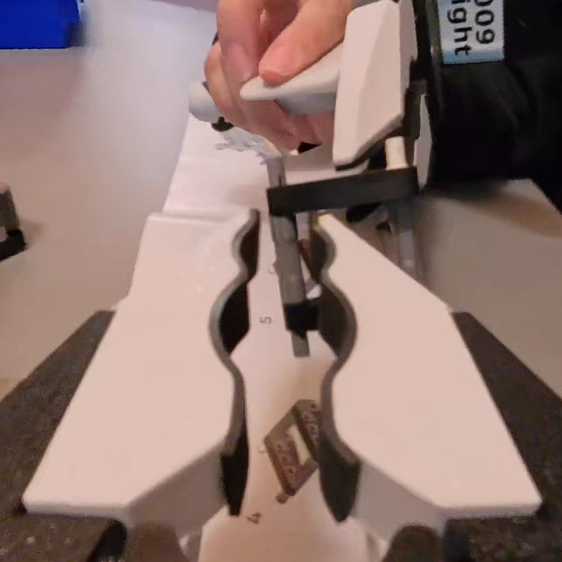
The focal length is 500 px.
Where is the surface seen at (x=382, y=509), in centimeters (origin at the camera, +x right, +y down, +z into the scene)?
(1.4, 3.1, 7.0)

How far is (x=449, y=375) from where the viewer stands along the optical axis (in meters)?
0.08

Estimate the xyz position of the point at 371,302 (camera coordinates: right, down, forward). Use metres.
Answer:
(0.018, 0.004, 0.099)

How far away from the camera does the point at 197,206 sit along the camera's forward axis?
31.3cm

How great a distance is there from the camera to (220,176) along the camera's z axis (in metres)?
0.34

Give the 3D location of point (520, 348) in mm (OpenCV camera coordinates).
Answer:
(117, 33, 246)

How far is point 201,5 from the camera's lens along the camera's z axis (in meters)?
0.63

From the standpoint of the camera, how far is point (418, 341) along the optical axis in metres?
0.09

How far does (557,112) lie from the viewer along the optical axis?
12.97 inches

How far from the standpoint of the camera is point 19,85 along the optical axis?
0.42 metres

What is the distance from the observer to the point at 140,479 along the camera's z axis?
0.221 ft

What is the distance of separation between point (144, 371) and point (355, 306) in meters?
0.04

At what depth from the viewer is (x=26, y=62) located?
1.490ft
